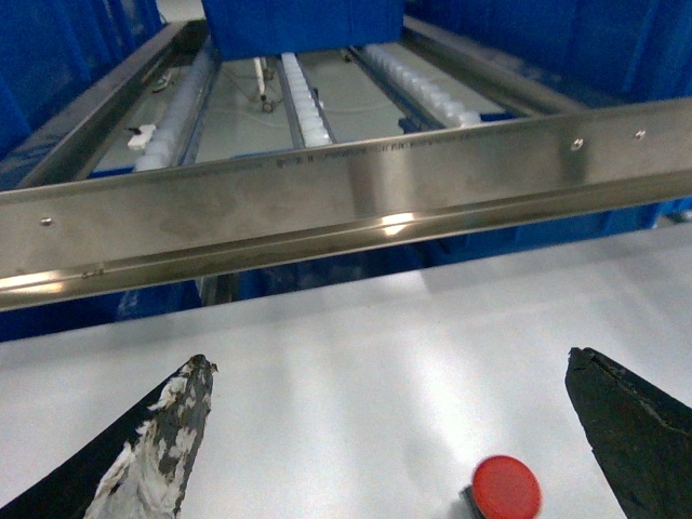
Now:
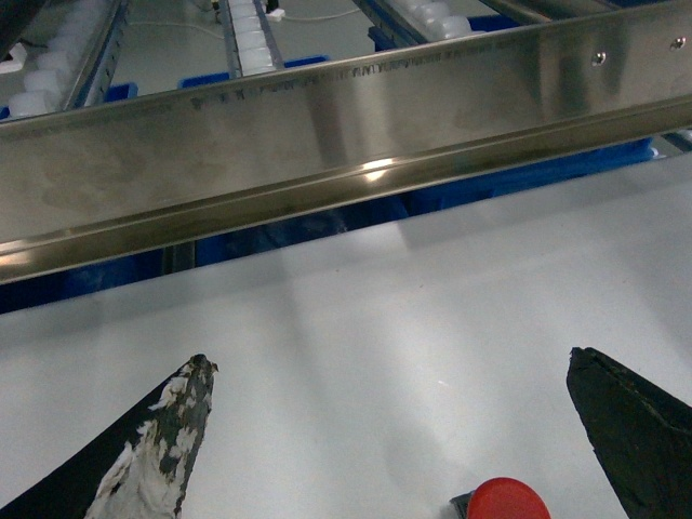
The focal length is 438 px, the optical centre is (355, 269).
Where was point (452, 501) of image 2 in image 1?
[462, 493]
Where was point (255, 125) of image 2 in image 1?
[318, 181]
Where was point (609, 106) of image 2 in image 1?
[590, 180]
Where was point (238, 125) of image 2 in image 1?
[305, 181]
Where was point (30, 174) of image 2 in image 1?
[157, 208]
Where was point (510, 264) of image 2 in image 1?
[516, 308]
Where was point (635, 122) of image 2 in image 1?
[614, 194]
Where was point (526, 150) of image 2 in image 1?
[525, 212]
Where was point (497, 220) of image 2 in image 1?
[505, 272]
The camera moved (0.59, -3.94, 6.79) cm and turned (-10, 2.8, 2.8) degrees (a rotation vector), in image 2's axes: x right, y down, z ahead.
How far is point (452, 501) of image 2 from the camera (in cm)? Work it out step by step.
In image 1: (462, 493)
Lens distortion: small
Corrected for the turn = (462, 493) rotated by (10, -2.8, -2.8) degrees = (441, 397)
Shift in y = 397 - 501 = -104 px
Pixels from centre = 397 - 269 = 128 px
Depth = (focal length * move down - pixels from centre * move ahead) / shift = (438 * (-3.94) - 128 * 6.79) / (-104) = (-1725.72 - 869.12) / (-104) = -2594.84 / (-104) = 25.0 cm
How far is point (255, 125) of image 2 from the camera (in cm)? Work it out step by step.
In image 1: (318, 181)
Lens distortion: small
Corrected for the turn = (318, 181) rotated by (10, -2.8, -2.8) degrees = (287, 100)
Shift in x = 287 - 255 = 32 px
Pixels from centre = 287 - 355 = -68 px
Depth = (focal length * move right - pixels from centre * move ahead) / shift = (438 * 0.59 - (-68) * 6.79) / 32 = (258.42 - (-461.72)) / 32 = 720.14 / 32 = 22.5 cm
